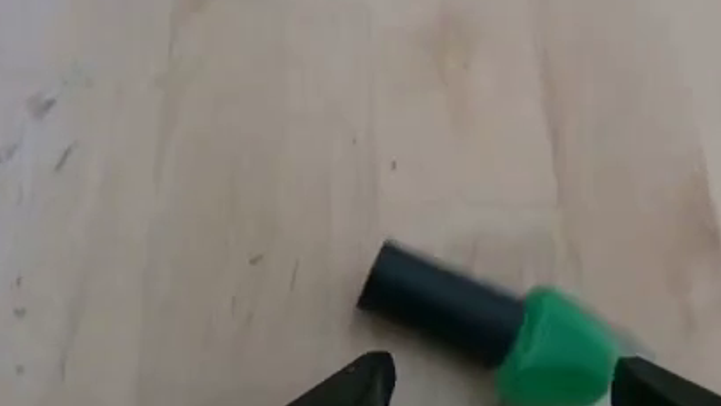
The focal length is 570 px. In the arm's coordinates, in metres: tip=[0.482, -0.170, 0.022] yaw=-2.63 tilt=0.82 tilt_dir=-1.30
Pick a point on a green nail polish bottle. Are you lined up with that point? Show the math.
Green nail polish bottle: pixel (553, 353)
Going straight down, the gripper lands at: (470, 394)
Gap right in the picture ≈ 0.014 m
Gap up in the picture ≈ 0.006 m
Picture right, in the arm's axes = (cos(yaw), sin(yaw)) = (cos(-2.63), sin(-2.63)) = (-0.872, -0.490)
Picture up, in the arm's axes = (-sin(yaw), cos(yaw)) = (0.490, -0.872)
Move = gap right * picture right + gap up * picture up = 0.014 * (-0.872, -0.490) + 0.006 * (0.490, -0.872) = (-0.009, -0.012) m
Goal = tip + move = (0.482, -0.170) + (-0.009, -0.012) = (0.473, -0.182) m
Length of the move = sqrt((-0.009)^2 + (-0.012)^2) = 0.015 m
Lined up (within 0.02 m)? 0.015 < 0.02, so yes
